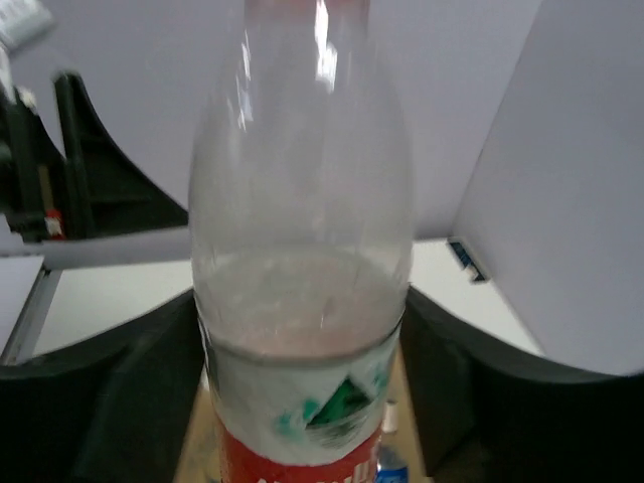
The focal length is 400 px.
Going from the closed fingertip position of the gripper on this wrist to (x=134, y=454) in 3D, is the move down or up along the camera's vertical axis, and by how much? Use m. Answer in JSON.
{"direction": "down", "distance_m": 0.029}

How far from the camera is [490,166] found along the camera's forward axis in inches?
26.23

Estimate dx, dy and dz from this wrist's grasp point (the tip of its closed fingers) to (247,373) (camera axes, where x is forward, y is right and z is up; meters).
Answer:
(-0.040, -0.015, -0.019)

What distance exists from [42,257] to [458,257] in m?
0.699

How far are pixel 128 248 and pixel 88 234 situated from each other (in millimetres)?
461

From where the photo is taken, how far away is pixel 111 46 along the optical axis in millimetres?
464

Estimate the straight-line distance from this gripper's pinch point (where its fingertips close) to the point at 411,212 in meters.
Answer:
0.627

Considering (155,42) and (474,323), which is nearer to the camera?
(155,42)

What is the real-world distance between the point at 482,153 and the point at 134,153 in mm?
562

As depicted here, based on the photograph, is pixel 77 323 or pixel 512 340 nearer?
pixel 77 323

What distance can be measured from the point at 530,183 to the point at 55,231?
590 millimetres

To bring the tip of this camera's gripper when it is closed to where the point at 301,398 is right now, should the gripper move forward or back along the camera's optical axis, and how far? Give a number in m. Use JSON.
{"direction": "back", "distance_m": 0.040}

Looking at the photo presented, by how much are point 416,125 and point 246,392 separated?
587 mm

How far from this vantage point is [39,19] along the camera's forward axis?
24.4cm

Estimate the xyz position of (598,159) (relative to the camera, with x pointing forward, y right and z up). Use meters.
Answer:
(0.475, 0.336, 0.107)

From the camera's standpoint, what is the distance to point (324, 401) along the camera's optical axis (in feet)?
0.363

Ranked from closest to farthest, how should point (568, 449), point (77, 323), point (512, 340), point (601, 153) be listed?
point (568, 449) < point (601, 153) < point (77, 323) < point (512, 340)

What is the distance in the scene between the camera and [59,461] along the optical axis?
0.215 ft

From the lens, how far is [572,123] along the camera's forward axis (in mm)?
505

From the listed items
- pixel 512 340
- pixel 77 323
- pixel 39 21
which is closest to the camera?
pixel 39 21

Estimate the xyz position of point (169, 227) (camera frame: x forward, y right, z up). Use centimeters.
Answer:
(28.8, -11.2, 1.4)

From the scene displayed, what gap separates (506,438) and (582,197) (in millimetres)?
539

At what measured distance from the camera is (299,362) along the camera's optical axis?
0.106m

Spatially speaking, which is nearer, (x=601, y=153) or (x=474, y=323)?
(x=601, y=153)

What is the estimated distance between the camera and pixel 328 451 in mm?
118

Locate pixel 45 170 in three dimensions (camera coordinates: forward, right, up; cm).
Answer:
(24.0, -17.0, 4.7)

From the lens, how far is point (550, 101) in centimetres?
53.6
